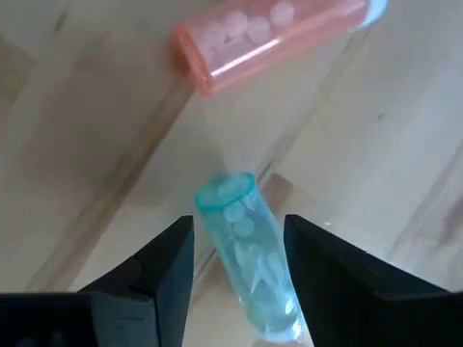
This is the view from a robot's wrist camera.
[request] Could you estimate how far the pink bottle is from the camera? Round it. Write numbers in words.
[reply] Ten centimetres.
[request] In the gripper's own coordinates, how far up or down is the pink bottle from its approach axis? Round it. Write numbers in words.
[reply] Six centimetres up.
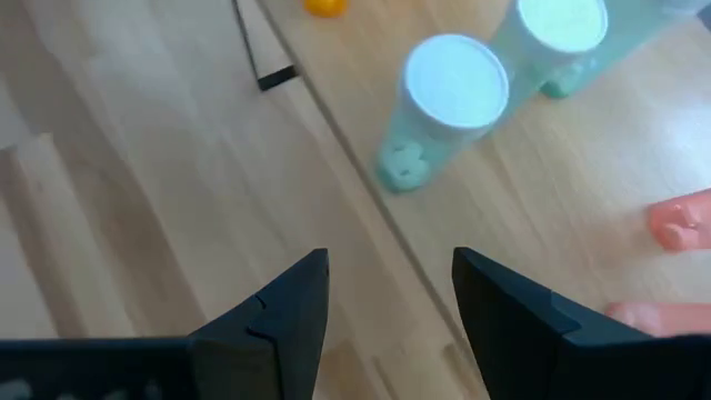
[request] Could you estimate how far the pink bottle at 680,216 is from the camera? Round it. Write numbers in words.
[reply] Fifteen centimetres.
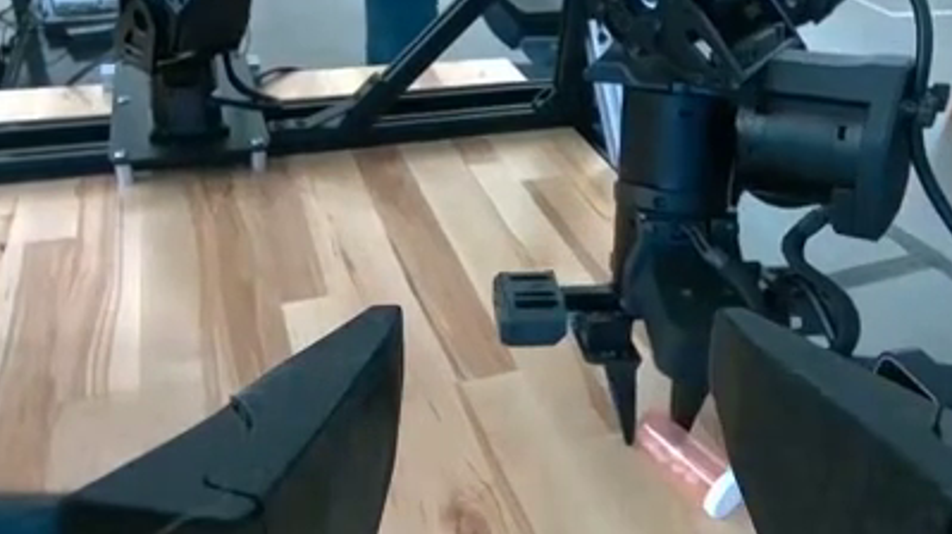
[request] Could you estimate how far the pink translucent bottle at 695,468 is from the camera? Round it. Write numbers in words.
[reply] Forty-three centimetres.
